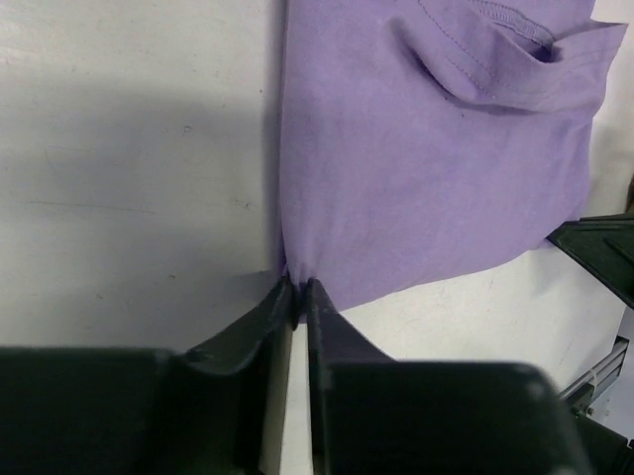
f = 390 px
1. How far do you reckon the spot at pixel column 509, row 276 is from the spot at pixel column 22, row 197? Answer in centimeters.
Roughly 30 centimeters.
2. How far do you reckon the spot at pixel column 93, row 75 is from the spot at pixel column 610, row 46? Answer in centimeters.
Roughly 28 centimeters.
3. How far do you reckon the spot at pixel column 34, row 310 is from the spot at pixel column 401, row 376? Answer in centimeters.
Roughly 11 centimeters.
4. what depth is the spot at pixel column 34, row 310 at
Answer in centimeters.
The spot at pixel column 34, row 310 sits about 11 centimeters away.
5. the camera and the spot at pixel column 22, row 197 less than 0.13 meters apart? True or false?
true
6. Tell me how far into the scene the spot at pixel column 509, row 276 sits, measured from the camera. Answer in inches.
12 inches from the camera.
